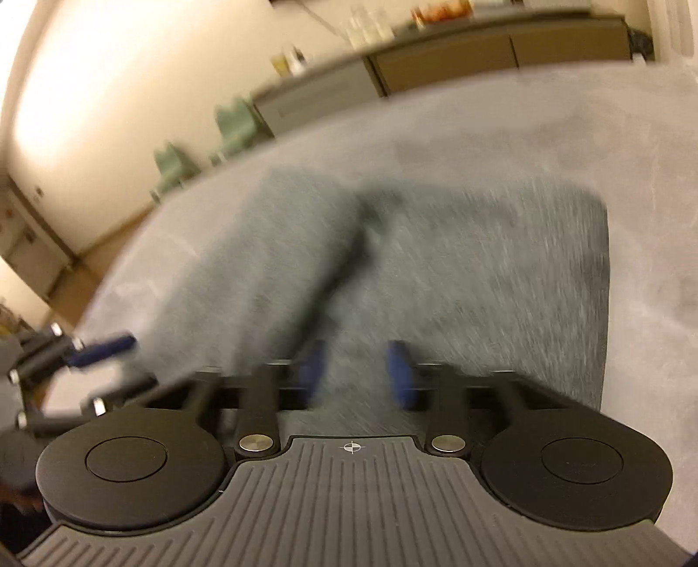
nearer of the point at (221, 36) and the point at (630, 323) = the point at (630, 323)
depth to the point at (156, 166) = 2.24m
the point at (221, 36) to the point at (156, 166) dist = 1.31m
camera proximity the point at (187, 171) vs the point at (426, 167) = the point at (426, 167)
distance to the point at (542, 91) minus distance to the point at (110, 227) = -2.69m
